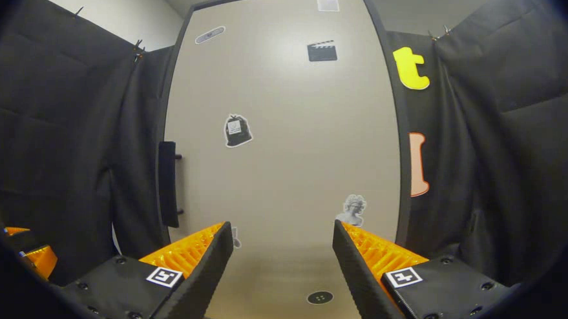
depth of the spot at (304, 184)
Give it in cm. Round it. About 27cm
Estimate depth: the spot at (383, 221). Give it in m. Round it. About 0.25m
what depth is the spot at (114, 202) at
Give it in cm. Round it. About 77cm
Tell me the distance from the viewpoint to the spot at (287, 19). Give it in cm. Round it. About 29cm
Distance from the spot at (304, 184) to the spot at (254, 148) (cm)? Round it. About 9cm
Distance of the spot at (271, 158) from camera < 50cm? Yes
